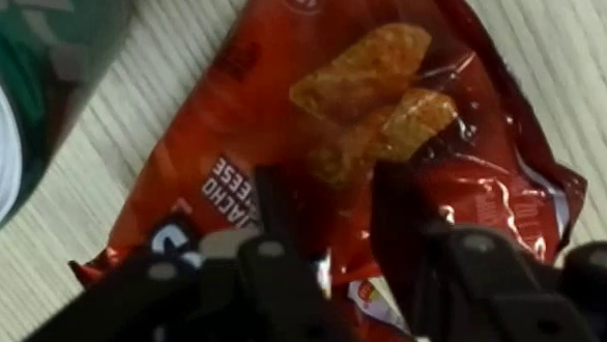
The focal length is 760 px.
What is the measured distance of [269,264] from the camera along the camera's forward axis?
0.386ft

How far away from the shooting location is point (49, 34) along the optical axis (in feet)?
0.446

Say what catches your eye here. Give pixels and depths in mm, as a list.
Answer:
- red nacho-cheese chip bag (336, 100): 179 mm

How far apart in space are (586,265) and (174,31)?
136 millimetres

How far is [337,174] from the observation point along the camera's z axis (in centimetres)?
17.9

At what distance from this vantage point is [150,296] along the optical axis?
4.41 inches

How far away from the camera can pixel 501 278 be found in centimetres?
12.0

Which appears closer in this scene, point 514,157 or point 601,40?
point 514,157

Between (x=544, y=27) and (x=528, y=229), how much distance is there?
0.071 metres

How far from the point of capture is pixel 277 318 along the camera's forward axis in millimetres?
103

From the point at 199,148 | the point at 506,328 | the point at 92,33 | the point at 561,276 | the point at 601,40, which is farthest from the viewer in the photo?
the point at 601,40

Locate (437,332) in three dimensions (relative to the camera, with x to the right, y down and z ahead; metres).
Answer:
(0.022, 0.027, 0.134)

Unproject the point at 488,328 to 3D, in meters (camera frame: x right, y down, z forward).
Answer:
(0.024, 0.021, 0.107)

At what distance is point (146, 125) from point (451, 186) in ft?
0.328

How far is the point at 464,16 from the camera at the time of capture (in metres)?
0.180

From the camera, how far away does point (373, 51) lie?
0.569 ft

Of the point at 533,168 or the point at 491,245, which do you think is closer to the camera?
the point at 491,245

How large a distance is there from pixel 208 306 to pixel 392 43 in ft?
0.264
